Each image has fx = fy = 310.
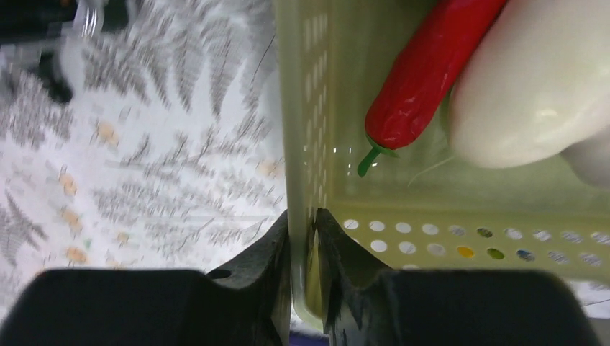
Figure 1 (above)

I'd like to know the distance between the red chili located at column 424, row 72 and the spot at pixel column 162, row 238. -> Roughly 22cm
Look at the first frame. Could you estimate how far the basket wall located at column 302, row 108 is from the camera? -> Roughly 11cm
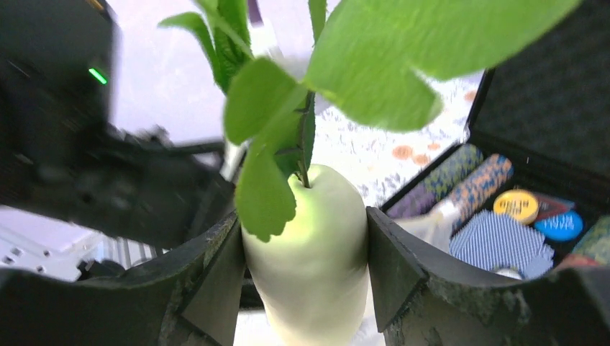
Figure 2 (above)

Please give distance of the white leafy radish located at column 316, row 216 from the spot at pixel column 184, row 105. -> Roughly 63cm
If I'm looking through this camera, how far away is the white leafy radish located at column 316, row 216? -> Roughly 11cm
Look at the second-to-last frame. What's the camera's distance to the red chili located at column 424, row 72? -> Roughly 15cm
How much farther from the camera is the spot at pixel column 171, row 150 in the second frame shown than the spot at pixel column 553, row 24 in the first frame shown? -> 5cm
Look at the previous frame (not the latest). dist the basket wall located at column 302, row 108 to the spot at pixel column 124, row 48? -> Roughly 13cm
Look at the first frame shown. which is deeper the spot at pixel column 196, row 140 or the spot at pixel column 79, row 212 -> The spot at pixel column 79, row 212
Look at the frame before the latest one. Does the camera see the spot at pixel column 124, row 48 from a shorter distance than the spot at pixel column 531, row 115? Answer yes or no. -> No
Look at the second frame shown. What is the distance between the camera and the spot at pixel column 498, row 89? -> Roughly 45cm
